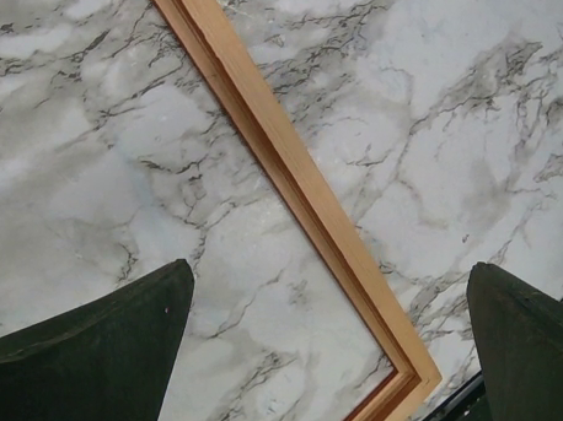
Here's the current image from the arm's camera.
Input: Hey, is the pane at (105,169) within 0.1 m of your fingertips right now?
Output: no
